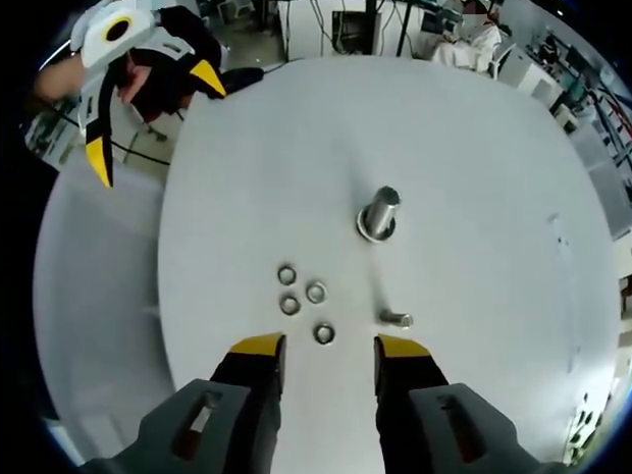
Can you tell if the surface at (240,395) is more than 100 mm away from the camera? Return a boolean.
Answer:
False
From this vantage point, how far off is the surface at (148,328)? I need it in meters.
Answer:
Roughly 0.189 m from the viewpoint.
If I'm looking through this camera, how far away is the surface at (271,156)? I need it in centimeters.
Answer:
Looks like 24.5 cm.
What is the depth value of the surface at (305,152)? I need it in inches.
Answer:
Estimated at 9.6 in.
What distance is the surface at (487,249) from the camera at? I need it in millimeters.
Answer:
The surface at (487,249) sits about 193 mm away.
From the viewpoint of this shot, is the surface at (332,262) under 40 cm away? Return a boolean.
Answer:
True
